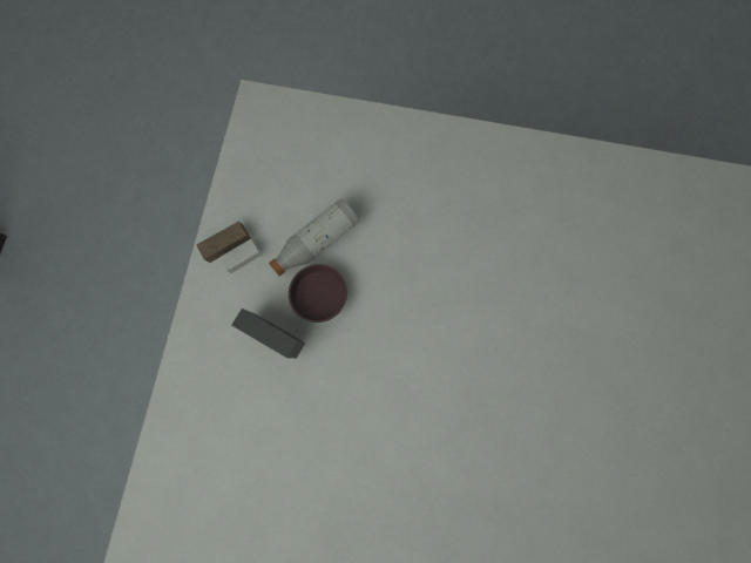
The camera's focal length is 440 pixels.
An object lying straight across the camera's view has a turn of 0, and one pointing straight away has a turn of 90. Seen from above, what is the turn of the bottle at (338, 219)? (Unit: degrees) Around 39 degrees
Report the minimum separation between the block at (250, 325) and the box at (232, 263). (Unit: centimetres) Around 8.6 centimeters
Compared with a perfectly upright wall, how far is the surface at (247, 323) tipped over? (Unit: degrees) Around 90 degrees
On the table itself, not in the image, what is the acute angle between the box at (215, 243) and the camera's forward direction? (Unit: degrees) Around 64 degrees
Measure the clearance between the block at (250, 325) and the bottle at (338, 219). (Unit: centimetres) Around 7.6 centimeters
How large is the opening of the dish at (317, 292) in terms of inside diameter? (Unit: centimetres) Around 9.3 centimeters
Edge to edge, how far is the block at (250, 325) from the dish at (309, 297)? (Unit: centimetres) Around 3.3 centimeters
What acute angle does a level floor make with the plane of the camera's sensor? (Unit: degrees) Around 11 degrees
